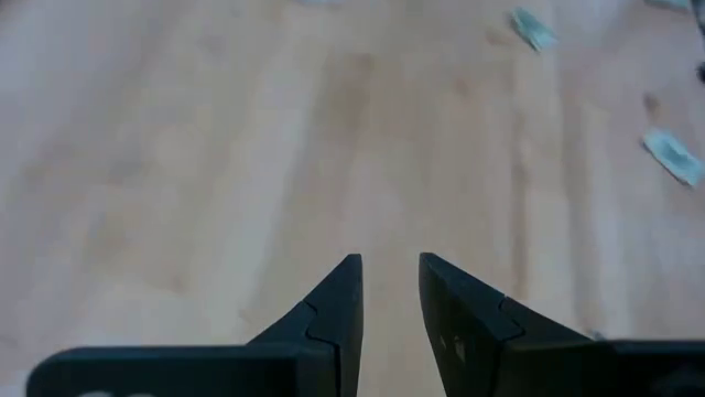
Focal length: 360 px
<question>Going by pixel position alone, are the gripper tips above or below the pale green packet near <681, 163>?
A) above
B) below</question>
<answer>B</answer>
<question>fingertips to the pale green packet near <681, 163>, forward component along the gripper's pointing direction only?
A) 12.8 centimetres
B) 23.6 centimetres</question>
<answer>B</answer>
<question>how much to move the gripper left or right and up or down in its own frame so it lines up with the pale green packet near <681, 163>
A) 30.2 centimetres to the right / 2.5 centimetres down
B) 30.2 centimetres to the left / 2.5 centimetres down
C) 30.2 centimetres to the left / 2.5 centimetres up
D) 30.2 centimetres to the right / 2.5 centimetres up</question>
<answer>A</answer>
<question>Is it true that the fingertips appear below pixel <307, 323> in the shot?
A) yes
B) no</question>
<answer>B</answer>
